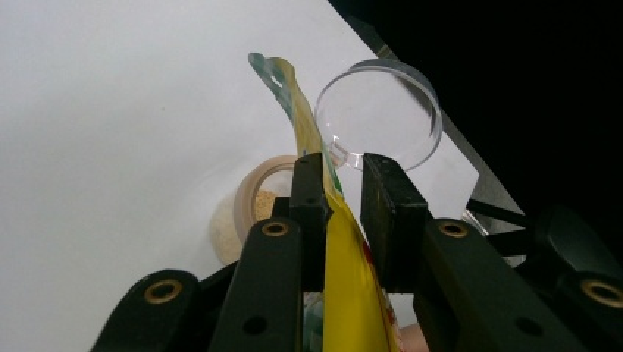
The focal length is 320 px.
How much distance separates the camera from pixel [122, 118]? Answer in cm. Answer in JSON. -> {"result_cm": 26.7}
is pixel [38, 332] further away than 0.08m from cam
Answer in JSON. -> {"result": true}
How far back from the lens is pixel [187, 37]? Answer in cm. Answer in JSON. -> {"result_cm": 31.9}
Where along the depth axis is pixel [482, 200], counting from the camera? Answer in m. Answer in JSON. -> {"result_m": 1.571}
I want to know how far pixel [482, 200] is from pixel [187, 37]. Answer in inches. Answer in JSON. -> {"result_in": 63.2}
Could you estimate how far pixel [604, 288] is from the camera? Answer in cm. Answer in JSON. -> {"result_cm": 6.2}
